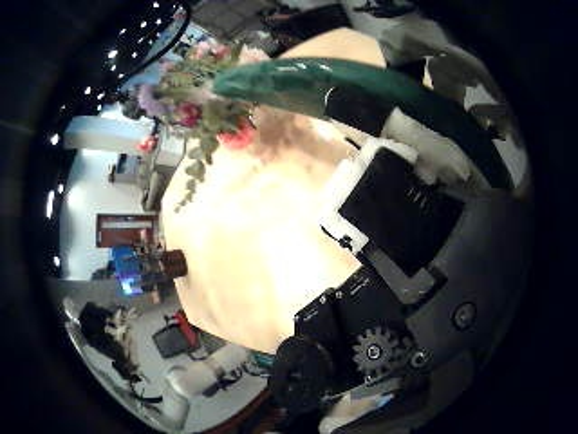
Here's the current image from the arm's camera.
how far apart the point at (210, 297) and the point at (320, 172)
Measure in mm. 488 mm.
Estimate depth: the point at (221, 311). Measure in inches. 13.6 in.
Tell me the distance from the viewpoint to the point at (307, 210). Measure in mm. 218 mm.
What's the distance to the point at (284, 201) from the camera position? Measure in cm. 24.0 cm.
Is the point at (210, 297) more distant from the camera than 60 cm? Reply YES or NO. NO.
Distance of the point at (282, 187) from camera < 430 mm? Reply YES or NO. YES.
